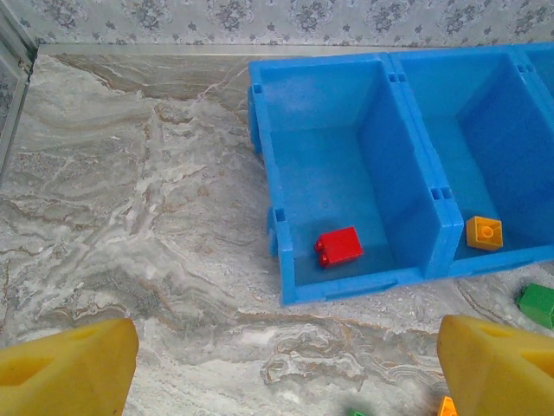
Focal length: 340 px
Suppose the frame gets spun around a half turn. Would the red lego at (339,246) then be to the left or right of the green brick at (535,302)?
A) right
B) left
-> A)
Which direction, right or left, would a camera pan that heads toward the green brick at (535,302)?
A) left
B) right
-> B)
